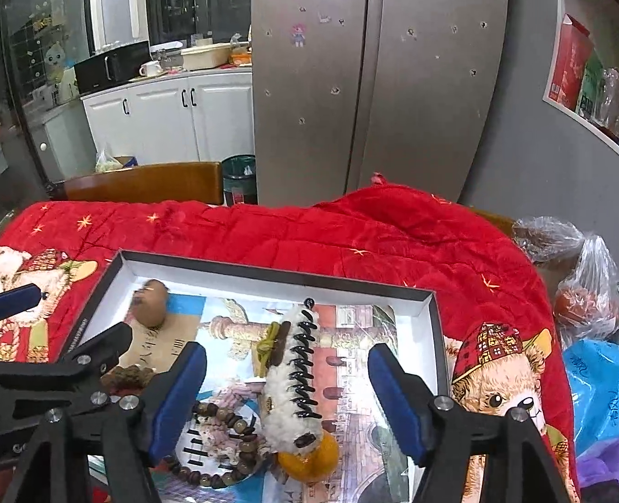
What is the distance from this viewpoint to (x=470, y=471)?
0.491ft

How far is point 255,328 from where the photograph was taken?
234 mm

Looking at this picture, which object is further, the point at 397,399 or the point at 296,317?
the point at 296,317

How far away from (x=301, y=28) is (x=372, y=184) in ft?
2.533

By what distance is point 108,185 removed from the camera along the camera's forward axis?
448mm

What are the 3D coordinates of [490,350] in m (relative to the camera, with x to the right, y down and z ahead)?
(0.173, 0.089, 0.214)

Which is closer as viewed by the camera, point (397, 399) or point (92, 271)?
point (397, 399)

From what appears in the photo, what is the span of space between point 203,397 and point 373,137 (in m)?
1.033

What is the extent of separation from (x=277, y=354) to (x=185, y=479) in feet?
0.393

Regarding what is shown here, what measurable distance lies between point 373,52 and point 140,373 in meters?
1.042

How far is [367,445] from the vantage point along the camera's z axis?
167 mm

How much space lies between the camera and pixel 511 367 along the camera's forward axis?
0.649 ft

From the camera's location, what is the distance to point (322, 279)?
24.2 cm

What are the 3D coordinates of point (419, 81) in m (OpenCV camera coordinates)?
(0.399, -0.600, 0.811)

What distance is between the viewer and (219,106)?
1338 millimetres

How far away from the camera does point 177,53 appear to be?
1351 mm

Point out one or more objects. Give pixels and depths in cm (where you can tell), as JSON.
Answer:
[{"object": "dark bead bracelet", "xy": [222, 448]}, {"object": "blue bag", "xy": [599, 389]}, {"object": "fluffy clip", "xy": [291, 378], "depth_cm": 16.5}]

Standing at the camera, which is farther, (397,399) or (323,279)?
(323,279)
